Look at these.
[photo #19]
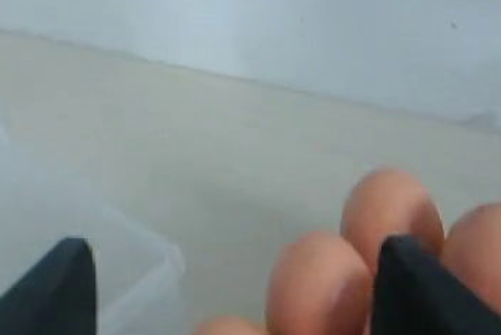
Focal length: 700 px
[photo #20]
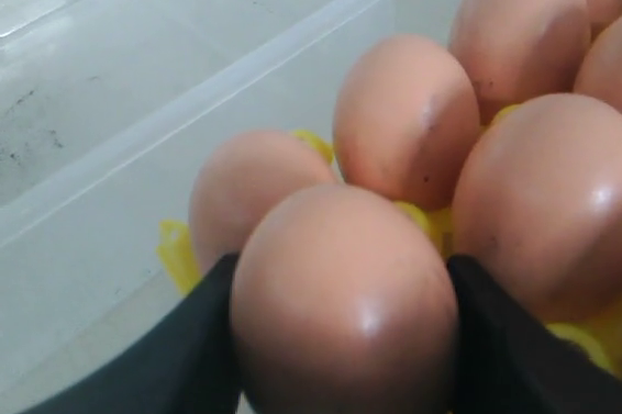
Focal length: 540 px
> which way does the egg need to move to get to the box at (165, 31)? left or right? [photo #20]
left
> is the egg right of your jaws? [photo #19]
yes
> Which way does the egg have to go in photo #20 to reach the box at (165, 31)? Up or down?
up
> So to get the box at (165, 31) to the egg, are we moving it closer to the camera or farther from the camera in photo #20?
closer
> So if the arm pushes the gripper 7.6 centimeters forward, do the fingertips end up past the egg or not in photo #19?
no
